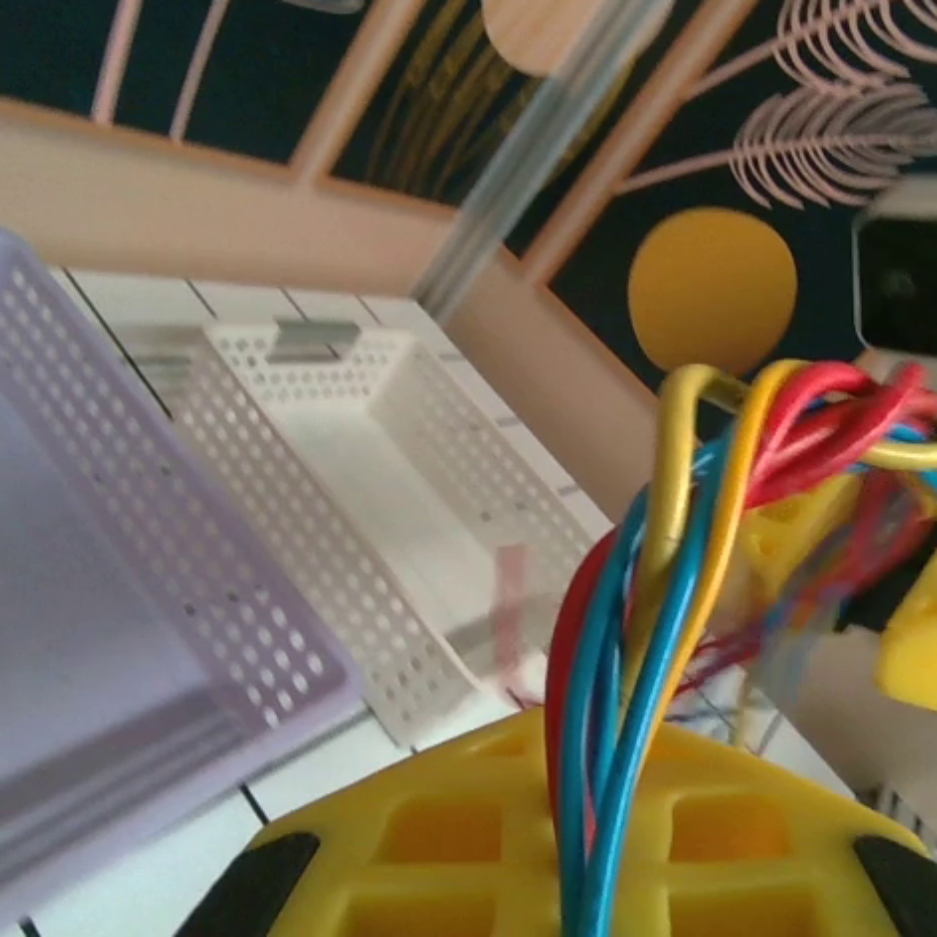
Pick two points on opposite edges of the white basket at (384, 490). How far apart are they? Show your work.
Physical size: about 27.3 cm
Opposite edges: (266, 327), (496, 644)
Size in the image = sqrt((496 - 266)^2 + (644 - 327)^2) = 392 px
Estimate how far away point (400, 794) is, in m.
0.07
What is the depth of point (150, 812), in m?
0.27
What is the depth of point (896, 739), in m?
0.77
